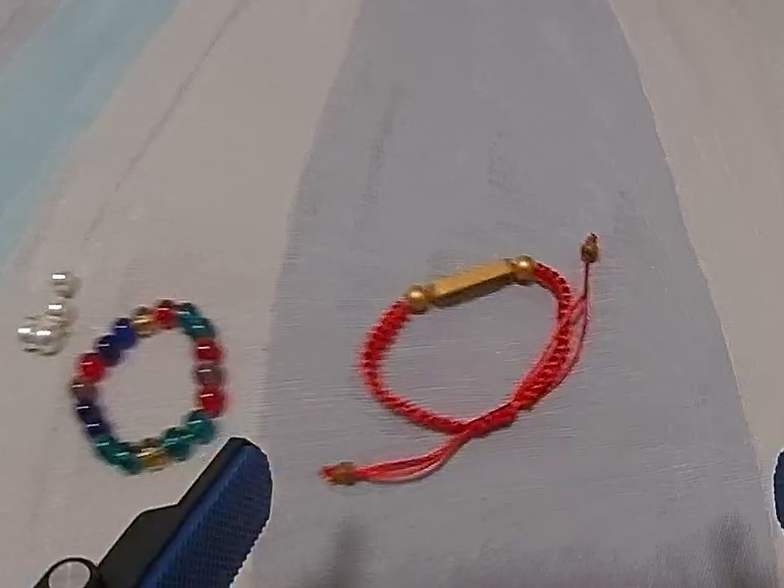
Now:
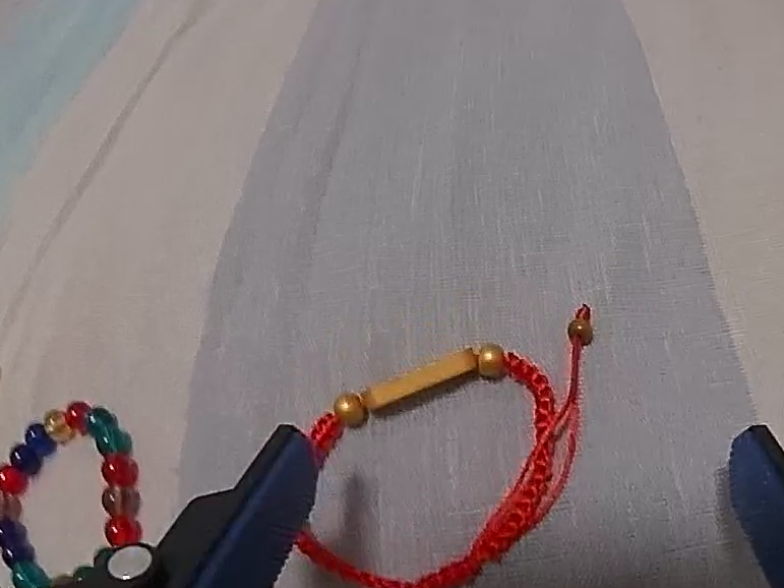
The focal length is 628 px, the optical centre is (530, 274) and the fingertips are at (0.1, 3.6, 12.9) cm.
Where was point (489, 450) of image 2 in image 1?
[523, 330]
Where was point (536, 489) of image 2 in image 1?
[558, 357]
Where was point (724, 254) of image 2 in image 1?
[696, 214]
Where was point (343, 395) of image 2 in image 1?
[412, 287]
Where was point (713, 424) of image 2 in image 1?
[690, 325]
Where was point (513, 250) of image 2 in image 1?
[538, 197]
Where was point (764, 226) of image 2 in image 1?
[727, 195]
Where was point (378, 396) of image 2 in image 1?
[440, 288]
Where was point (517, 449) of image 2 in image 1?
[543, 329]
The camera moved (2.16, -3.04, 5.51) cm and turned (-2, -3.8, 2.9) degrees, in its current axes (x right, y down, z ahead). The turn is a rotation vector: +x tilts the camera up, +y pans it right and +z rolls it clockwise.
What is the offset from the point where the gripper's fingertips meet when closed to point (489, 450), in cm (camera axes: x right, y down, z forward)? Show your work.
Same point in image 1: (523, 330)
Lens distortion: small
Without the rotation = (523, 330) rotated by (2, 3.8, -2.9) degrees = (567, 307)
Parallax in y = 307 - 450 = -143 px
Pixels from centre = 307 - 274 = 33 px
Depth = (focal length * move down - pixels from centre * move ahead) / parallax = (628 * (-3.04) - 33 * 5.51) / (-143) = (-1909.12 - 181.83) / (-143) = -2090.95 / (-143) = 14.6 cm
Right of the camera = (x - centre x) * depth / focal length = (489 - 530) * 14.6 / 628 = -1.0 cm
Down from the camera = (y - centre y) * depth / focal length = (450 - 274) * 14.6 / 628 = 4.1 cm
Offset = (right, down, depth) - fingertips = (-1.0, 4.1, 14.6) - (0.1, 3.6, 12.9) = (-1.1, 0.5, 1.7) cm
Between the fingers? maybe
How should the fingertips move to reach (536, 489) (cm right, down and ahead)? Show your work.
Same point in image 1: (558, 357)
Lens distortion: small
Without the rotation = (558, 357) rotated by (2, 3.8, -2.9) degrees = (603, 333)
Parallax in y = 333 - 489 = -156 px
Pixels from centre = 333 - 274 = 59 px
Depth = (focal length * move down - pixels from centre * move ahead) / parallax = (628 * (-3.04) - 59 * 5.51) / (-156) = (-1909.12 - 325.09) / (-156) = -2234.21 / (-156) = 14.3 cm
Right of the camera: about 0.1 cm
Down from the camera: about 5.2 cm
Offset = (right, down, depth) - fingertips = (0.1, 5.2, 14.3) - (0.1, 3.6, 12.9) = (0.0, 1.6, 1.4) cm
Between the fingers? no
